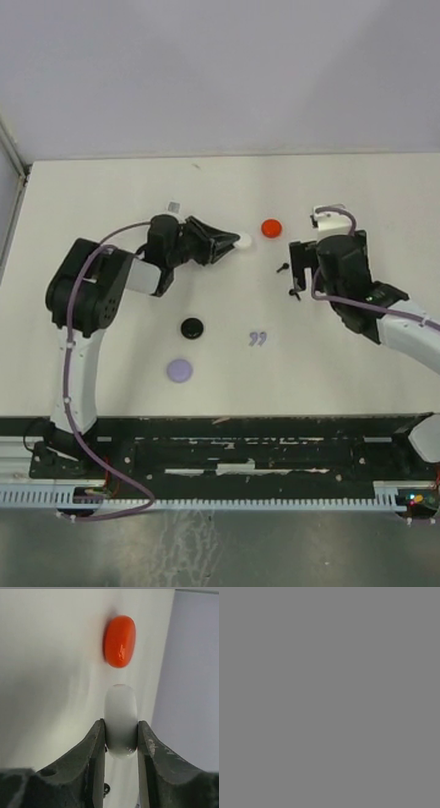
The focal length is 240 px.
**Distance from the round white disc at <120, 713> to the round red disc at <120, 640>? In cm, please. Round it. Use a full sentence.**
The distance from the round red disc at <120, 640> to the round white disc at <120, 713> is 9 centimetres.

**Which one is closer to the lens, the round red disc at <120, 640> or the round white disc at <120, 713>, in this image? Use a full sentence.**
For the round red disc at <120, 640> versus the round white disc at <120, 713>, closer to the camera is the round white disc.

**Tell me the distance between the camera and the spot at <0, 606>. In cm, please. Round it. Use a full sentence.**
From the lens, the spot at <0, 606> is about 9 centimetres away.

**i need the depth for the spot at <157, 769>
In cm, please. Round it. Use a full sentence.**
The z-distance from the camera to the spot at <157, 769> is 8 centimetres.

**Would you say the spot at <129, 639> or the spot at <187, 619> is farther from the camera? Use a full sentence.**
Comparing how far the spot at <129, 639> and the spot at <187, 619> are from the camera, the farther is the spot at <187, 619>.

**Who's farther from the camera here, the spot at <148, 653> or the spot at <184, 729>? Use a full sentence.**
Checking the spot at <148, 653> against the spot at <184, 729>, the farther from the camera turns out to be the spot at <184, 729>.

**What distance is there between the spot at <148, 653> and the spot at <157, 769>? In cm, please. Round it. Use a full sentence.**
The spot at <148, 653> and the spot at <157, 769> sit about 36 centimetres from each other.

